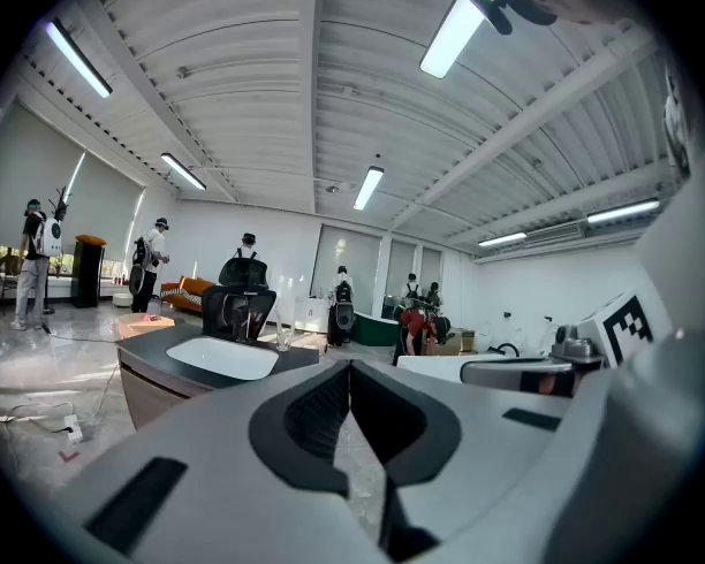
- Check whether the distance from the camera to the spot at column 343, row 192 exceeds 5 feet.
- Yes
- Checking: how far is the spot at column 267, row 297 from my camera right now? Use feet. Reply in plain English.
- The spot at column 267, row 297 sits about 3.7 feet away.
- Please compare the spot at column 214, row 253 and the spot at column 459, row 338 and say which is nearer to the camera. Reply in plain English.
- The spot at column 459, row 338, by the look of it.
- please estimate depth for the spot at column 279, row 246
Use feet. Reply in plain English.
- 12.2 feet from the camera.
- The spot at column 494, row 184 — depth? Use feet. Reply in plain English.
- Depth: 6.3 feet.
